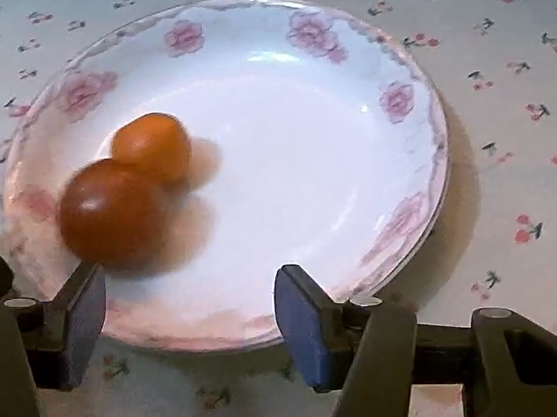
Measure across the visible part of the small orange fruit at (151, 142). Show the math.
True size ≈ 3.2 cm
Edge pixels: (123, 126), (190, 164)
Size in the image = sqrt((190 - 123)^2 + (164 - 126)^2) = 77 px
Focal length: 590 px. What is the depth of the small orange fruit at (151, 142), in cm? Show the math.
Distance from the camera = focal length * true size / size in the image = 590 * 3.2 / 77 = 24.5 cm
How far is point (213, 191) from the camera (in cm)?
24.9
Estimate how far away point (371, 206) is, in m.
0.221
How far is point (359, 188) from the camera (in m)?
0.231
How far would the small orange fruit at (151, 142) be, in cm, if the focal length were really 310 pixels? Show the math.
Distance from the camera = focal length * true size / size in the image = 310 * 3.2 / 77 = 12.9 cm
